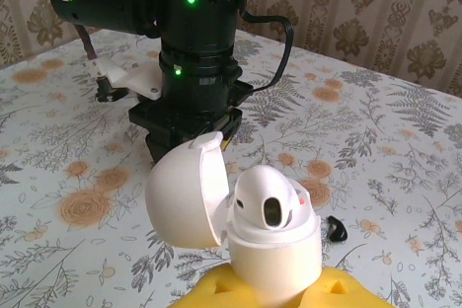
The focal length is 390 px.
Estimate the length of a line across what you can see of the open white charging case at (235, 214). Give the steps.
Real size ~ 4.2 cm
Edge pixels: (158, 162), (320, 272)
Size in the image = sqrt((320 - 158)**2 + (272 - 162)**2) = 196 px
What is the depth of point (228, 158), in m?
0.431
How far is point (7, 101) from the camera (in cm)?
46.1
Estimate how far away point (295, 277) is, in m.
0.078
